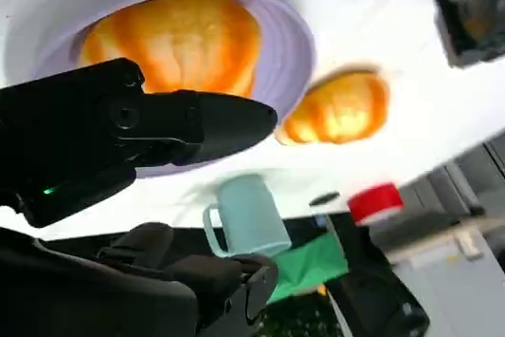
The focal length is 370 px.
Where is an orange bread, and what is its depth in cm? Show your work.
Pixel: (191, 40)
Edge pixels: (86, 37), (260, 45)
Apparent span = √((260 − 86)² + (45 − 37)²) = 174 px
Physical span ≈ 9.4 cm
Distance from the camera = focal length × physical span ÷ apparent span = 370 × 9.4 ÷ 174 = 20.0 cm
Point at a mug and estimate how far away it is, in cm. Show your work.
Pixel: (253, 224)
Edge pixels: (206, 236), (276, 208)
Apparent span = √((276 − 206)² + (236 − 208)²) = 75 px
Physical span ≈ 9.3 cm
Distance from the camera = focal length × physical span ÷ apparent span = 370 × 9.3 ÷ 75 = 45.9 cm
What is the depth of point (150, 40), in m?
0.182
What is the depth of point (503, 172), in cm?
165.7
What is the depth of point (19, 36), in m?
0.198
